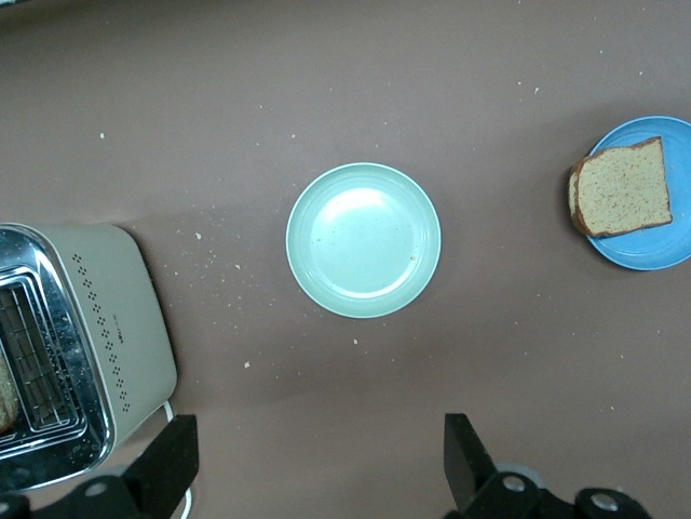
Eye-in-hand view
Operator: Tell me the distance from the viewpoint to the surface at 87,351. Use inches. Number only.
Robot: 15.3
Operator: Is the surface at 551,473 nearer to the point the photo was taken from than the surface at 64,435?
Robot: No.
Operator: Seen from the camera, which is farther off, the surface at 8,276 or the surface at 541,283?
Robot: surface at 541,283
Operator: What distance is the toaster at 76,369 from the camera at (inches)? Number only.
Robot: 15.1
